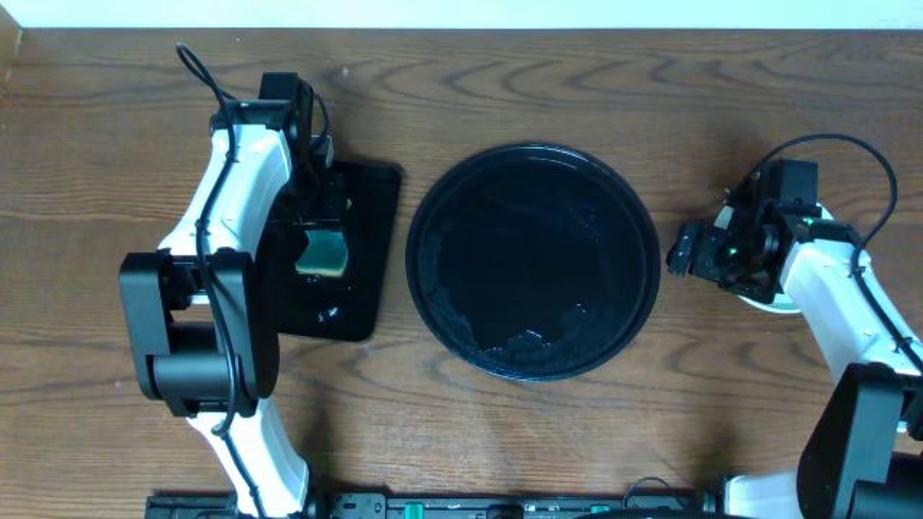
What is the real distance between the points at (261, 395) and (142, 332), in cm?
10.0
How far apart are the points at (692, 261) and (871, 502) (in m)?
0.390
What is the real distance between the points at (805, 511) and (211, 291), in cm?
46.3
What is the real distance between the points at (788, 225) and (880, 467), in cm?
24.9
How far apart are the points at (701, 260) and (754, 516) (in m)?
0.296
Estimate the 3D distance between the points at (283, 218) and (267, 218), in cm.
2.0
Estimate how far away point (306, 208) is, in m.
0.786
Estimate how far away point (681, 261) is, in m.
0.815
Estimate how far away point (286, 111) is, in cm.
64.0
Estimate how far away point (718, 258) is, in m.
0.784
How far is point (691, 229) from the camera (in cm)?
81.3
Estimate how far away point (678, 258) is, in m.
0.815
